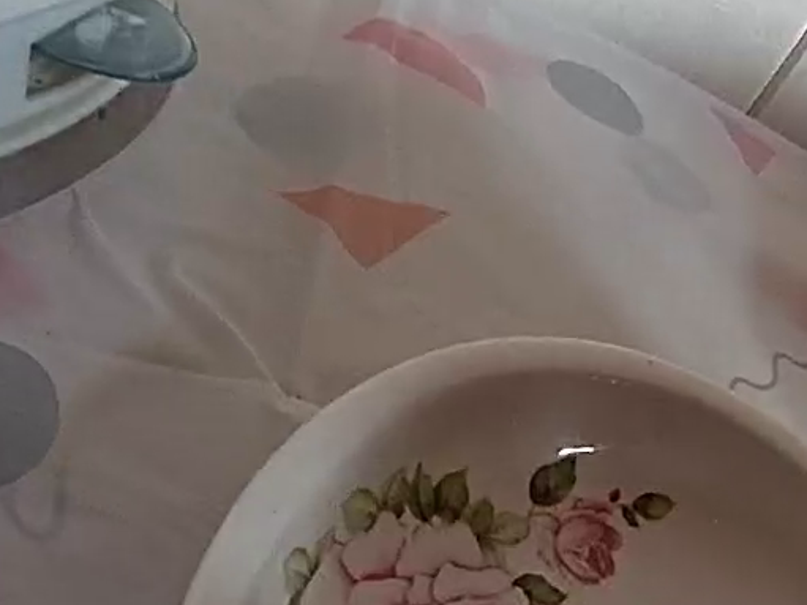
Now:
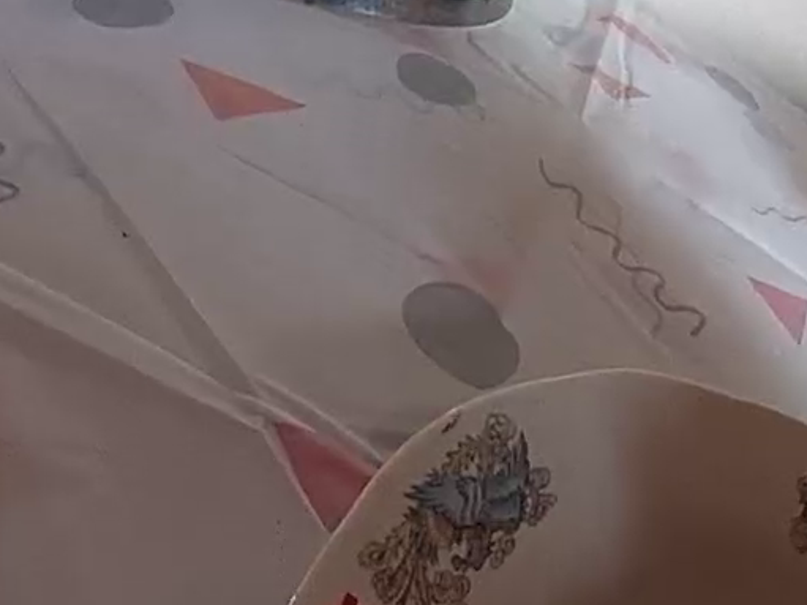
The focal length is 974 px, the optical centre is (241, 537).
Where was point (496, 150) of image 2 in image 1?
[95, 599]
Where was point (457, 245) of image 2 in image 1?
out of view
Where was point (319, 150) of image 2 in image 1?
out of view
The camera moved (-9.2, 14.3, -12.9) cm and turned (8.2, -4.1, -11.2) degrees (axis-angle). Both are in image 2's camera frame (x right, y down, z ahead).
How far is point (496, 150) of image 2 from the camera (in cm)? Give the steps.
Same point in image 1: (95, 599)
Lens distortion: too large to triangulate
Depth ≈ 27.0 cm
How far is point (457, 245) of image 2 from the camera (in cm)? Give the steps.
Same point in image 1: out of view, so can't triangulate
Depth ≈ 23.9 cm
